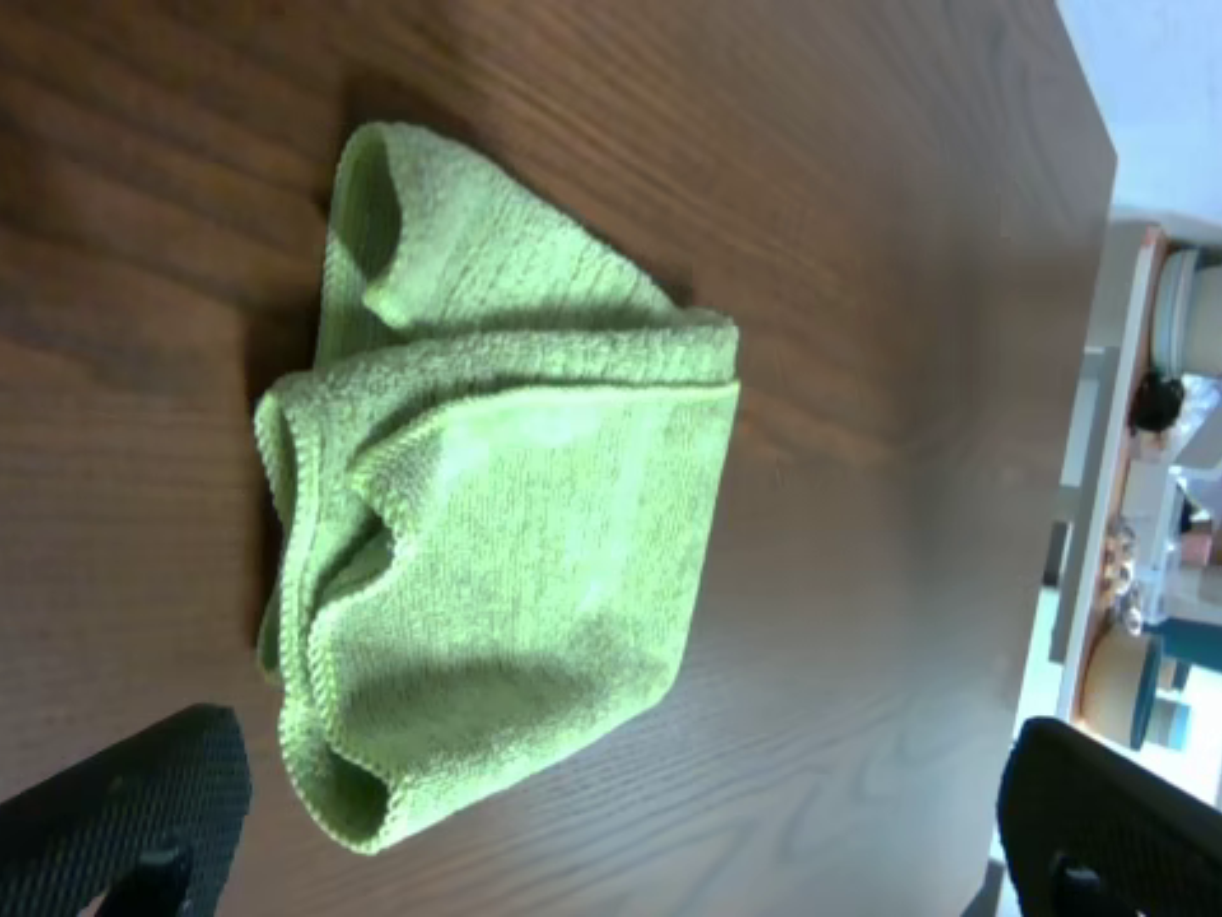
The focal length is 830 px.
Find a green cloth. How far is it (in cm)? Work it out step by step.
Position in the image: (495, 436)
Opposite edges: (405, 837), (539, 202)
Span in pixels = sqrt((539 - 405)^2 + (837 - 202)^2) = 649 px
Physical span ≈ 14.8 cm
Distance from the camera = focal length * physical span / span in pixels = 830 * 14.8 / 649 = 18.9 cm
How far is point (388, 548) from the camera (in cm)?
17.5
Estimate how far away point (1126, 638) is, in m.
1.20
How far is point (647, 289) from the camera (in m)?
0.25
